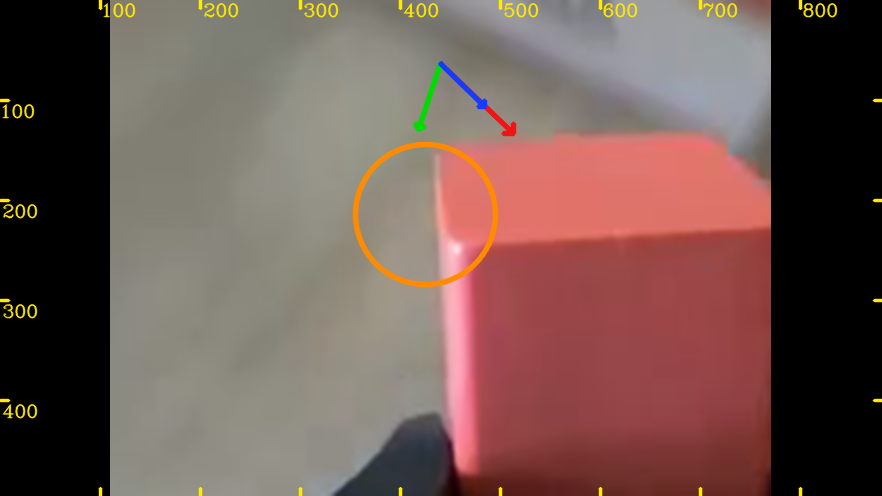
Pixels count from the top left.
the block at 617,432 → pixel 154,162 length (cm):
19
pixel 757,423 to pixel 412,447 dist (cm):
3
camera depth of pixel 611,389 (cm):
9
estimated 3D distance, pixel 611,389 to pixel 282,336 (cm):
16
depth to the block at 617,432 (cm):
9
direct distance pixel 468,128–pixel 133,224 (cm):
9
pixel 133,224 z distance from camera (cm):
25
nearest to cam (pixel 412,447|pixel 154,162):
pixel 412,447
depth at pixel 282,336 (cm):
24
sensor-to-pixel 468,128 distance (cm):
27
